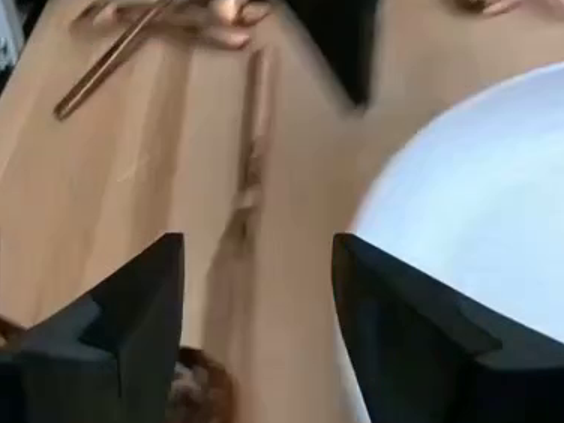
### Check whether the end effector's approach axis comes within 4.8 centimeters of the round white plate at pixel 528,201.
No.

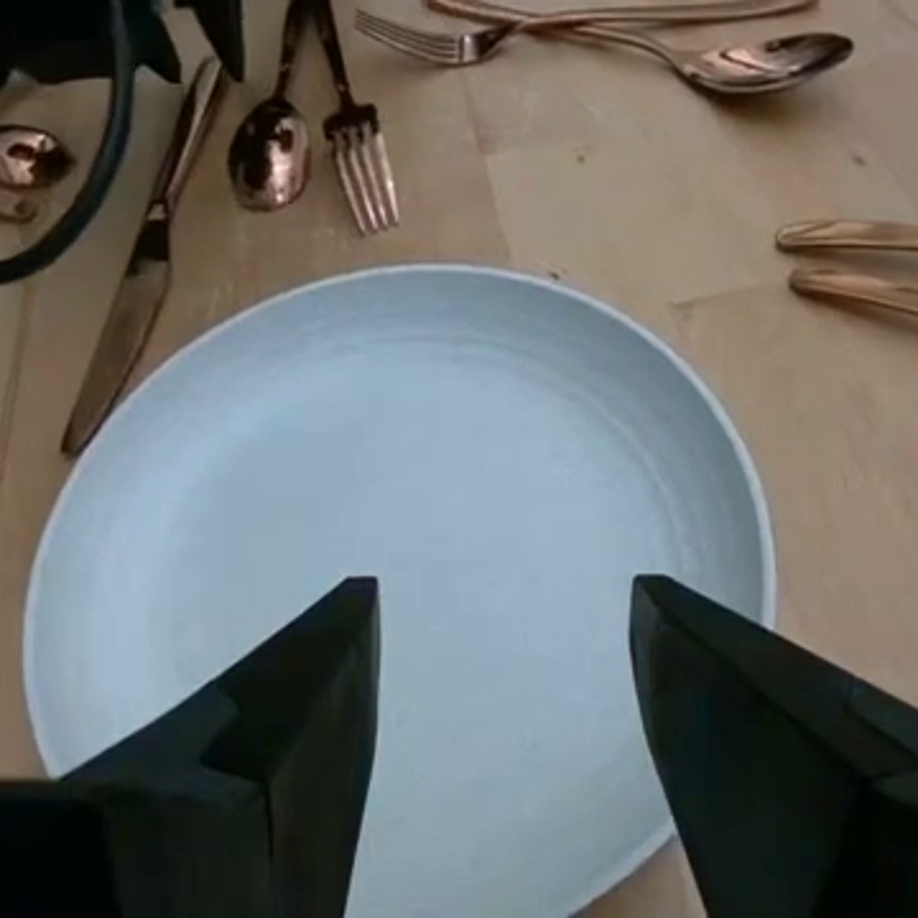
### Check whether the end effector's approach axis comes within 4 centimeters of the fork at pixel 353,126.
No.

